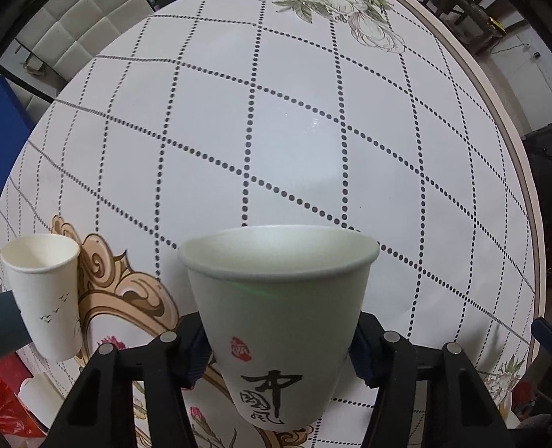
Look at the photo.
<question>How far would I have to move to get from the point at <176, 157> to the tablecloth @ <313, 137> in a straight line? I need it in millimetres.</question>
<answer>about 88 millimetres</answer>
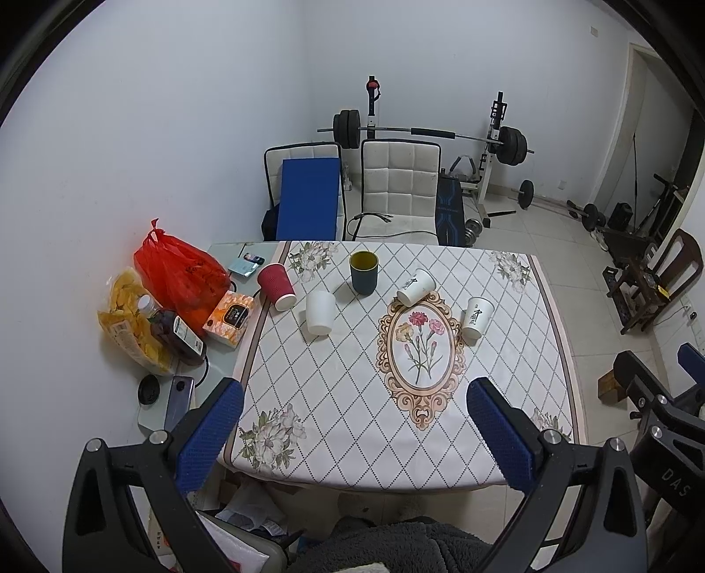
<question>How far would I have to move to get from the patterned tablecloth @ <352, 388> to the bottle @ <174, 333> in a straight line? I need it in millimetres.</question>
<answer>about 423 millimetres</answer>
